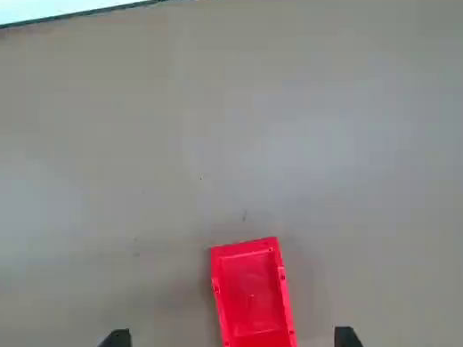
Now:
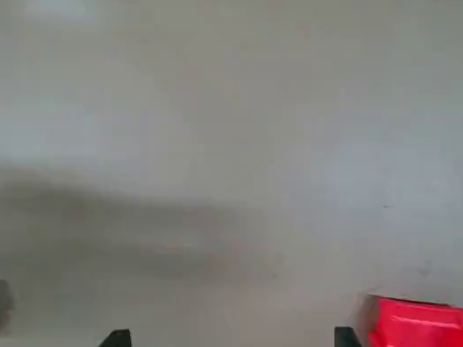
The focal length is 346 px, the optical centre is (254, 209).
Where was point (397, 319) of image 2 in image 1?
[221, 259]
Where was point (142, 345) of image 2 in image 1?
[52, 339]
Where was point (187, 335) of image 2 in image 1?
[84, 321]
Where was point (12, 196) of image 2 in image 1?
out of view
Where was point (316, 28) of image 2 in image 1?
[103, 62]
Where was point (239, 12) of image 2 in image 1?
[43, 66]
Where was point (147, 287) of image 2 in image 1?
[41, 294]
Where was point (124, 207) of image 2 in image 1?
[4, 239]
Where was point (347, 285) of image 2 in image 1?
[188, 245]
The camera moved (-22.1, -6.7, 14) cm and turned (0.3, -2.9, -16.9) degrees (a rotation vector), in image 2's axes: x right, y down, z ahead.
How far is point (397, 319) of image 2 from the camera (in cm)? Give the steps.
Match in image 1: (221, 259)
Lens distortion: small
Without the rotation = (221, 259) rotated by (-0.3, 2.9, 16.9) degrees = (225, 251)
Disparity in x = 225 - 397 = -172 px
Pixels from centre = 225 - 254 = -29 px
Depth = (focal length * move right - pixels from centre * move ahead) / disparity = (346 * (-22.1) - (-29) * 14) / (-172) = (-7646.6 - (-406)) / (-172) = -7240.6 / (-172) = 42.1 cm
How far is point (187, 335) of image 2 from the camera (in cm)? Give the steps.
Match in image 1: (84, 321)
Lens distortion: small
Without the rotation = (84, 321) rotated by (-0.3, 2.9, 16.9) degrees = (80, 270)
Disparity in x = 80 - 187 = -107 px
Pixels from centre = 80 - 254 = -174 px
Depth = (focal length * move right - pixels from centre * move ahead) / disparity = (346 * (-22.1) - (-174) * 14) / (-107) = (-7646.6 - (-2436)) / (-107) = -5210.6 / (-107) = 48.7 cm
